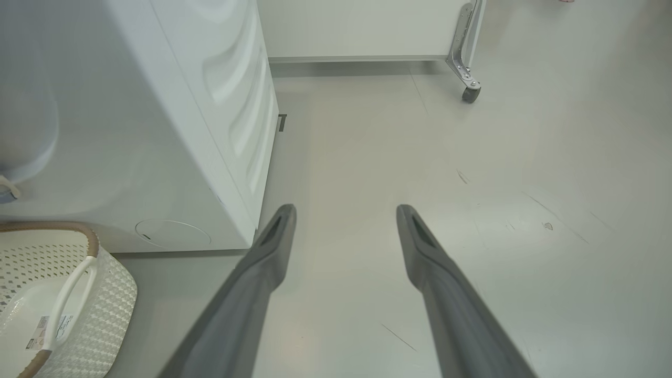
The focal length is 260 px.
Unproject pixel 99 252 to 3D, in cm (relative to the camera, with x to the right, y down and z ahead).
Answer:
(-31.6, 6.1, 34.2)

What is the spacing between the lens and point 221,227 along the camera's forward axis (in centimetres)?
39.1

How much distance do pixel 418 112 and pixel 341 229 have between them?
47.6 centimetres

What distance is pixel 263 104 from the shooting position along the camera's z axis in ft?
1.904

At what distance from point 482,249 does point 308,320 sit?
341 millimetres

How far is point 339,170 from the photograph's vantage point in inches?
24.24

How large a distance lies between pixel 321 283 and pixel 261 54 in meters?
0.514

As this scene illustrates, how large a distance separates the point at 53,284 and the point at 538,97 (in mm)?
1289

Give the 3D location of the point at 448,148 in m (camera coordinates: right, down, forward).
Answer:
(0.296, -0.153, 0.653)

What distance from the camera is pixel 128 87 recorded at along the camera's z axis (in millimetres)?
211

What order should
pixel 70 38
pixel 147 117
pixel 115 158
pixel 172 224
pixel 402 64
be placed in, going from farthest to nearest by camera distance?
1. pixel 402 64
2. pixel 172 224
3. pixel 115 158
4. pixel 147 117
5. pixel 70 38

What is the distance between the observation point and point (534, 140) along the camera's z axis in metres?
0.666

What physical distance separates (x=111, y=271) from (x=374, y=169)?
0.522m

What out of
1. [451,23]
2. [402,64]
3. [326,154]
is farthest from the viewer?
[402,64]

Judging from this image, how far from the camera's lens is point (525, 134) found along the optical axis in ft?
2.246

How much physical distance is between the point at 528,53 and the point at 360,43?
0.782m

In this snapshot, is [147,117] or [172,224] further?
[172,224]

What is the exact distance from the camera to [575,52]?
41.24 inches

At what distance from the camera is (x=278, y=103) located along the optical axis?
81.7 cm

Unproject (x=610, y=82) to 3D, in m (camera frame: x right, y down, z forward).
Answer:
(1.029, -0.465, 0.880)

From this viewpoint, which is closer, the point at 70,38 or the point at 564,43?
the point at 70,38

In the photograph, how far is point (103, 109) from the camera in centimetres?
22.6

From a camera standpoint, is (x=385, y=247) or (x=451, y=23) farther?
(x=451, y=23)
